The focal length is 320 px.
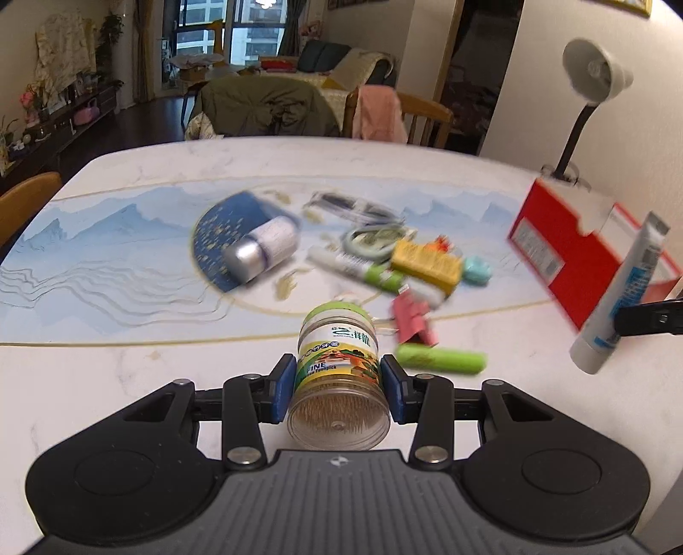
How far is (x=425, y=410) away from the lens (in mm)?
83

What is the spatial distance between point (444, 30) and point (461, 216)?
2.071 meters

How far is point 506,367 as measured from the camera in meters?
0.273

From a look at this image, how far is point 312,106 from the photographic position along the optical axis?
1.112 meters

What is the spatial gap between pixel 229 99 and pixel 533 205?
3.734ft

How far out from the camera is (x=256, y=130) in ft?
3.824

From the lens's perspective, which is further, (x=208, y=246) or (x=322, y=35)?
(x=322, y=35)

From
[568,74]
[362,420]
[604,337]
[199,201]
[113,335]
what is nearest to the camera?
[362,420]

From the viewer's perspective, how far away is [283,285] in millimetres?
312

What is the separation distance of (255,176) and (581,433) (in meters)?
0.498

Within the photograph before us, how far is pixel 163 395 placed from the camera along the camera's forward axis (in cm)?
7.9

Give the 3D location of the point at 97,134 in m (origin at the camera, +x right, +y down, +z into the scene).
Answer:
(-2.736, -1.705, 2.561)

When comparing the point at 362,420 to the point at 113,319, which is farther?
the point at 113,319

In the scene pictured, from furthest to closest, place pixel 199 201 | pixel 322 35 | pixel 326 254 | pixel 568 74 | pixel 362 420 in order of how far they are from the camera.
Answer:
pixel 322 35 > pixel 568 74 > pixel 199 201 > pixel 326 254 > pixel 362 420

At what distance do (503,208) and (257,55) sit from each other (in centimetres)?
482.2

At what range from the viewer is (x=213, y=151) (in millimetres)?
527

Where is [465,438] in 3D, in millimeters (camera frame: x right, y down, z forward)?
(101, 122, 218)

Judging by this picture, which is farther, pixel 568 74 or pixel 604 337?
pixel 568 74

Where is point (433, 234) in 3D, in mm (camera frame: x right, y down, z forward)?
(129, -68, 419)

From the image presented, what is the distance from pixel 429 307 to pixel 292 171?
32.0 cm

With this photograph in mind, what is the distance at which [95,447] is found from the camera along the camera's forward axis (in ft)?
0.162

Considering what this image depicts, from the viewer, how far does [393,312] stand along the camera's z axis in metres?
0.298

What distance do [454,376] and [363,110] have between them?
1099 mm
